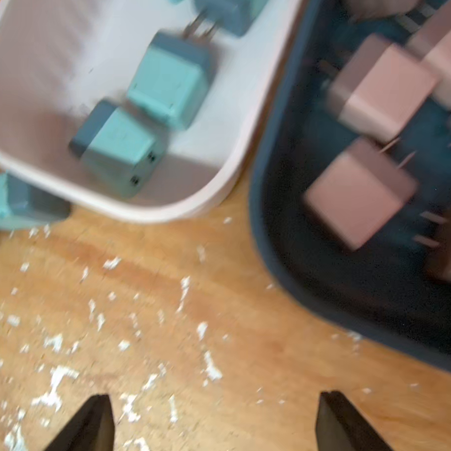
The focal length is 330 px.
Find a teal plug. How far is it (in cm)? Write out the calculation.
Position in the image: (120, 151)
Endpoints: (96, 176), (138, 121)
Apparent size = √((138 - 96)² + (176 - 121)²) = 69 px
Real size ≈ 4.1 cm
Distance from the camera = focal length · real size / apparent size = 330 · 4.1 / 69 = 19.6 cm
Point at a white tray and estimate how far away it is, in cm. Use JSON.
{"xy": [83, 10], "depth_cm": 23.8}
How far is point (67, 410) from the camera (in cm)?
21.3
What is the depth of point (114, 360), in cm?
21.3
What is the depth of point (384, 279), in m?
0.194
